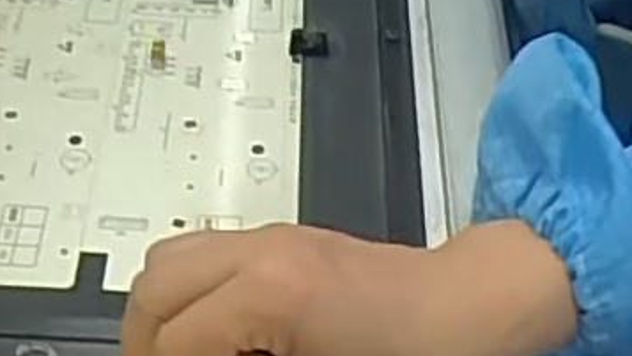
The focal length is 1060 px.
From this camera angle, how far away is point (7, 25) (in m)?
0.50

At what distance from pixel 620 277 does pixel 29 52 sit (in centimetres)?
28.9

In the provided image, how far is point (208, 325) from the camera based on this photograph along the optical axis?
13.53 inches

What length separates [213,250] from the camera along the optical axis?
362 mm

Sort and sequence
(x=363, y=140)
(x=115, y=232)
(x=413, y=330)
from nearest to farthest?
(x=413, y=330) < (x=115, y=232) < (x=363, y=140)

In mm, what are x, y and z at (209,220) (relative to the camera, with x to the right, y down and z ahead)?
(-45, 18, 447)

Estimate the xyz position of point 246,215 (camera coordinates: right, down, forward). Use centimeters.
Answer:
(-2.9, 1.6, 44.9)

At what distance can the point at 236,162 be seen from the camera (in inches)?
18.27

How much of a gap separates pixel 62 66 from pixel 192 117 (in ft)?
0.22

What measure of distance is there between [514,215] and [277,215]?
0.353ft

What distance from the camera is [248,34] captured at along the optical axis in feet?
1.68

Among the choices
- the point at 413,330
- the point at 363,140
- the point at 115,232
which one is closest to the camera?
the point at 413,330

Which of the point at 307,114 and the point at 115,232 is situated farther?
the point at 307,114

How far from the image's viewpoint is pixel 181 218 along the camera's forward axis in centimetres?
44.6

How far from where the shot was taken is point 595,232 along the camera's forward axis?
0.36 meters

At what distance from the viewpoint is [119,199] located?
445mm

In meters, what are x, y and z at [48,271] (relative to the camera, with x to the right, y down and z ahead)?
(-0.107, 0.038, 0.422)

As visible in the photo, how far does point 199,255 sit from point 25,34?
195mm

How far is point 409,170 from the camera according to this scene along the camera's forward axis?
46.2 centimetres

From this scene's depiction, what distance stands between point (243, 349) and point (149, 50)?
202 mm

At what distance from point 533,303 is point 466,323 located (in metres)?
0.03

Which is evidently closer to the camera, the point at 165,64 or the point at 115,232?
the point at 115,232

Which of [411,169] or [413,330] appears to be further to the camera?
[411,169]
